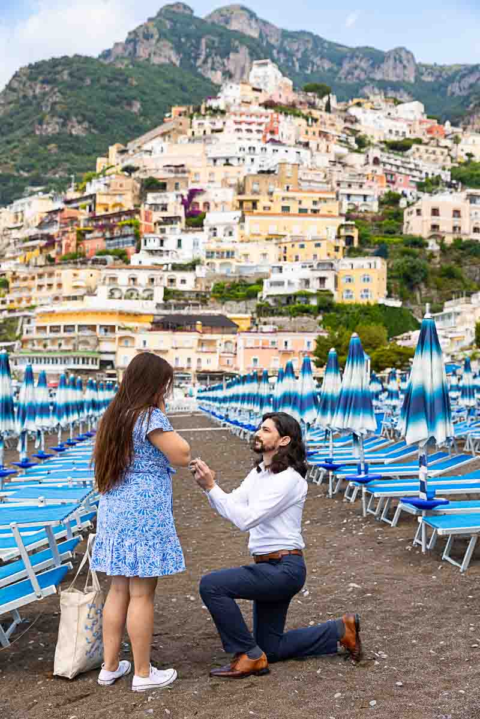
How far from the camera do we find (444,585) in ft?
20.4

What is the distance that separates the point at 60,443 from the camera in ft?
60.1

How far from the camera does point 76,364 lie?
66.4m

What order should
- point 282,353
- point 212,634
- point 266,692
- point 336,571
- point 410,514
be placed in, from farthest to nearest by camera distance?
point 282,353 → point 410,514 → point 336,571 → point 212,634 → point 266,692

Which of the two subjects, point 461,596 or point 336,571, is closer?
point 461,596

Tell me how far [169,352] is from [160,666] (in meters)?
63.4

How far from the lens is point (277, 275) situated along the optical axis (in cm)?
7600

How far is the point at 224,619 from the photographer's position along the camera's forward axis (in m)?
4.32

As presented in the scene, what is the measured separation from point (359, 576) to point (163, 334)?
62.1 m

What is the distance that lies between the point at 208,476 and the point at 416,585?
2.71 meters

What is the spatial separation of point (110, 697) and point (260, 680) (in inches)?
32.3

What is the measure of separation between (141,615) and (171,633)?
1.14m

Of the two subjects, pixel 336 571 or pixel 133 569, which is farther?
pixel 336 571

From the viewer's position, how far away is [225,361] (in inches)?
2692

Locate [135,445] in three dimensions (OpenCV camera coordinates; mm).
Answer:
(-585, 481, 4254)

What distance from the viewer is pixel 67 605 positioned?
4.35 m

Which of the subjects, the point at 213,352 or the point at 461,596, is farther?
the point at 213,352

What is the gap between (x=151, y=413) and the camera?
4.25 metres

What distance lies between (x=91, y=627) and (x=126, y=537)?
605 mm

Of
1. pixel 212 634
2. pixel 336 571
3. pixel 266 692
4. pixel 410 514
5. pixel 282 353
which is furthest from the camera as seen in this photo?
pixel 282 353

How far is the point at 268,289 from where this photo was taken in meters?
75.4

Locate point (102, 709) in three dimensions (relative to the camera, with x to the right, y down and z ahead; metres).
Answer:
(-0.71, 1.81, 3.93)

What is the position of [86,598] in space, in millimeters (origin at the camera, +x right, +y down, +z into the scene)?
(-876, 1369, 4348)
